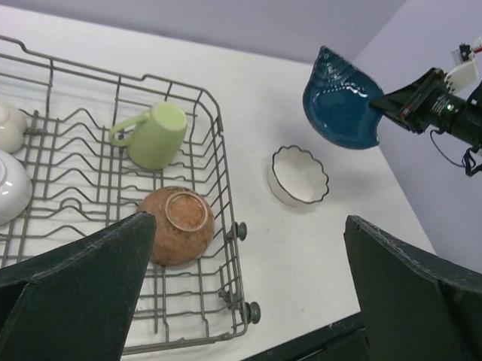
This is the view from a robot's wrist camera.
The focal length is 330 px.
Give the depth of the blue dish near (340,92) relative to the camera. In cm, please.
Around 59.9 cm.
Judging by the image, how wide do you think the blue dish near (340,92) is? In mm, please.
Around 150 mm.
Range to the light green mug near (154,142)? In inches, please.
Around 20.3 in.
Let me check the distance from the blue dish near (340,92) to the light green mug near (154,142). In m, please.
Around 0.342 m.
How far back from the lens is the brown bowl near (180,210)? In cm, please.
Around 48.1 cm.
